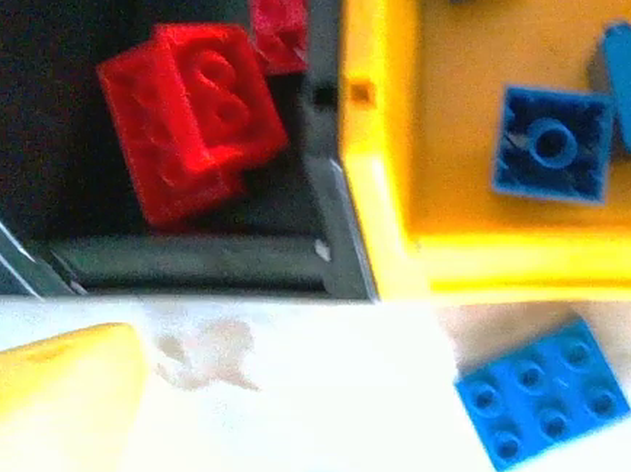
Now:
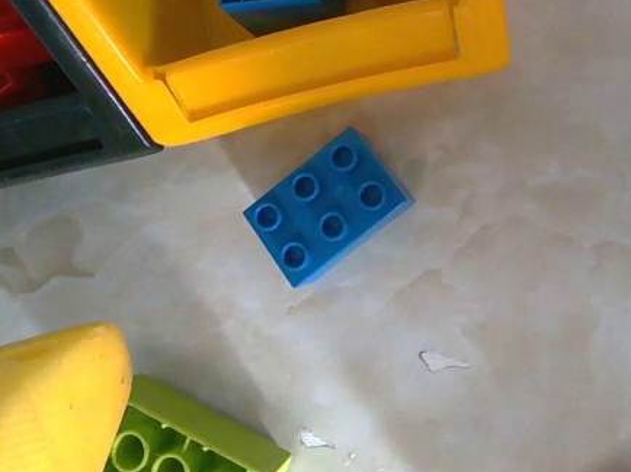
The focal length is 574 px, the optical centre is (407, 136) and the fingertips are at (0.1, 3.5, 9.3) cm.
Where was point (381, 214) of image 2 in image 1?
[603, 420]
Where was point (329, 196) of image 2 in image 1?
[553, 393]
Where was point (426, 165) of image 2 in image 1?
out of view
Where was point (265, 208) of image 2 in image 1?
[485, 391]
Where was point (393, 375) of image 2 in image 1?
out of view
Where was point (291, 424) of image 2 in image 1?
out of view
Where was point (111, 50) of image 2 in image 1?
[389, 231]
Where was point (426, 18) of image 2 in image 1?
out of view
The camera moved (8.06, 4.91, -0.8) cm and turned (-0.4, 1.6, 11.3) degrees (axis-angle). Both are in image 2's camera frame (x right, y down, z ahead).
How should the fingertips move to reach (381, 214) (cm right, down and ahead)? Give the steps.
Same point in image 1: (603, 420)
Lens distortion: small
Corrected for the turn = (603, 420) rotated by (0.4, -1.6, -11.3) degrees = (635, 370)
Disparity in x = 635 - 381 = 254 px
Pixels from centre = 635 - 407 = 228 px
Depth = (focal length * move right - pixels from centre * move ahead) / disparity = (574 * 8.06 - 228 * (-0.8)) / 254 = (4626.44 - (-182.4)) / 254 = 4808.84 / 254 = 18.9 cm
Right of the camera = (x - centre x) * depth / focal length = (381 - 407) * 18.9 / 574 = -0.9 cm
Down from the camera = (y - centre y) * depth / focal length = (214 - 136) * 18.9 / 574 = 2.6 cm
Offset = (right, down, depth) - fingertips = (-0.9, 2.6, 18.9) - (0.1, 3.5, 9.3) = (-1.0, -0.9, 9.6) cm
Between the fingers? no
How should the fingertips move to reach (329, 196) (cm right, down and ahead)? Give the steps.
Same point in image 1: (553, 393)
Lens distortion: small
Corrected for the turn = (553, 393) rotated by (0.4, -1.6, -11.3) degrees = (582, 355)
Disparity in x = 582 - 329 = 253 px
Pixels from centre = 582 - 407 = 175 px
Depth = (focal length * move right - pixels from centre * move ahead) / disparity = (574 * 8.06 - 175 * (-0.8)) / 253 = (4626.44 - (-140)) / 253 = 4766.44 / 253 = 18.8 cm
Right of the camera = (x - centre x) * depth / focal length = (329 - 407) * 18.8 / 574 = -2.6 cm
Down from the camera = (y - centre y) * depth / focal length = (196 - 136) * 18.8 / 574 = 2.0 cm
Offset = (right, down, depth) - fingertips = (-2.6, 2.0, 18.8) - (0.1, 3.5, 9.3) = (-2.7, -1.5, 9.5) cm
Between the fingers? no
